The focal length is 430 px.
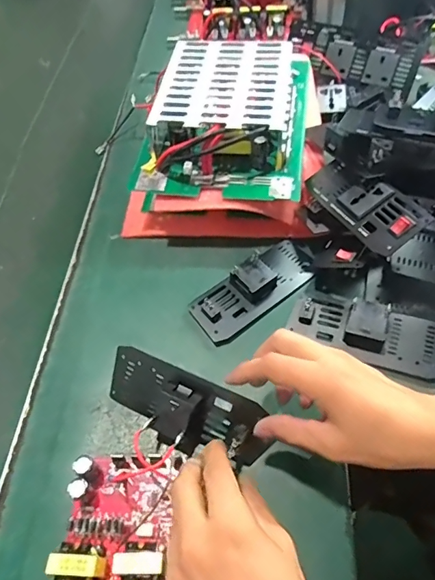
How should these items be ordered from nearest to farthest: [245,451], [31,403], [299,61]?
[245,451] → [31,403] → [299,61]

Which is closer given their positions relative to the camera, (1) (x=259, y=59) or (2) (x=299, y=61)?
(1) (x=259, y=59)

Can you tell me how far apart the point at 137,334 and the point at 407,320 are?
0.850 ft

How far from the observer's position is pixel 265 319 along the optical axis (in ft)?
1.404

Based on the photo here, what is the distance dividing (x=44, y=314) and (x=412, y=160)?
0.450 metres

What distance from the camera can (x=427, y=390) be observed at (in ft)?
1.231

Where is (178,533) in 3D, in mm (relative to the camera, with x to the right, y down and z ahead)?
(-23, 146, 260)

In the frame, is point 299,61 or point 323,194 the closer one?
point 323,194

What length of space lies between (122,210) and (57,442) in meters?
0.272

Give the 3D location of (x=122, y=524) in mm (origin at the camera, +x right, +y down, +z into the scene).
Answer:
(-73, 181, 335)

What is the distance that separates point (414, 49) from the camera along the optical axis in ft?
1.837

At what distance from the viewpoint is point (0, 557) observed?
336 mm

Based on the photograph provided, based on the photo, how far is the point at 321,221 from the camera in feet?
1.474

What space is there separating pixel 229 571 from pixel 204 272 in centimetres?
28.9

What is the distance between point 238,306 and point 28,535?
10.43 inches

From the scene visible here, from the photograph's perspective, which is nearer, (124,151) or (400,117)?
(400,117)

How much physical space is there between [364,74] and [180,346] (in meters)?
0.465

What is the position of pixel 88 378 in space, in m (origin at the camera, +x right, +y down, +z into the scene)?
(-0.120, 0.083, 0.405)

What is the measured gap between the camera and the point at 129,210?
20.41 inches

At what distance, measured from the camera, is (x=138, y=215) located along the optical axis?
0.513 metres

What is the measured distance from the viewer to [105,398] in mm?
395

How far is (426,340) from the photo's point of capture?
0.395 meters

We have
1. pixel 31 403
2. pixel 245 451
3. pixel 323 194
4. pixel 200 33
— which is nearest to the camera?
pixel 245 451
